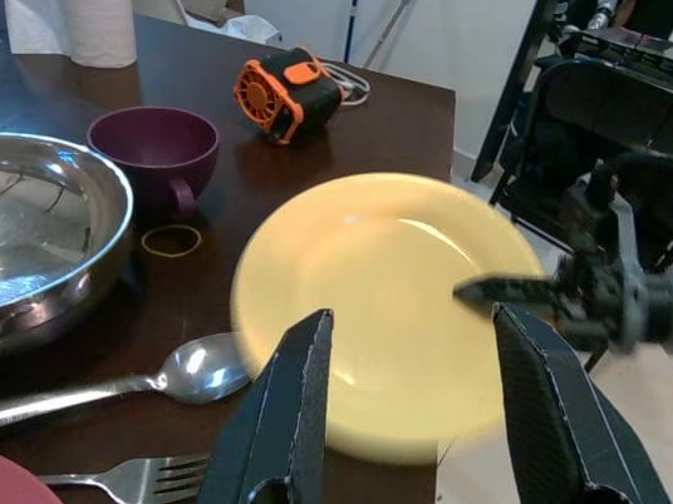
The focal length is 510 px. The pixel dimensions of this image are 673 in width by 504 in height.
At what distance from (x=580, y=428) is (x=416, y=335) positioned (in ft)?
0.791

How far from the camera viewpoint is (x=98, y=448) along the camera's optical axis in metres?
0.275

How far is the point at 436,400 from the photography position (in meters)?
0.278

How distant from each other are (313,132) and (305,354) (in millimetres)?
540

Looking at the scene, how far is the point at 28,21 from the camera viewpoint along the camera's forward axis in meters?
0.618

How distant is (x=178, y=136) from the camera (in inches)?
18.68

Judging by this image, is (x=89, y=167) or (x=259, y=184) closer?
(x=89, y=167)

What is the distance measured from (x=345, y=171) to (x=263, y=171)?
0.303ft

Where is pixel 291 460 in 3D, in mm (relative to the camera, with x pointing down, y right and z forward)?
(28, -6, 68)

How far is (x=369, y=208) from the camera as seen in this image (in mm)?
374

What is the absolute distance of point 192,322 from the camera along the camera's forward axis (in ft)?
1.142

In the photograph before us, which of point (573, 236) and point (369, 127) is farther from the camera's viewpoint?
point (369, 127)

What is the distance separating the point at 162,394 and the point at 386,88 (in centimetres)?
58.8

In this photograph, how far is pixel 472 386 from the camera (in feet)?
0.927

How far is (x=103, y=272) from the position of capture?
0.307 meters

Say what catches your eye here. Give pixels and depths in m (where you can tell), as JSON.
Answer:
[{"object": "rubber band", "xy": [170, 240]}, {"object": "fork", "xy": [143, 480], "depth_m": 0.264}]

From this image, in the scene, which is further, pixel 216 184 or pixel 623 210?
pixel 216 184

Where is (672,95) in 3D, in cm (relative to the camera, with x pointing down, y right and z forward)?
(-27.1, 58.2, 84.4)
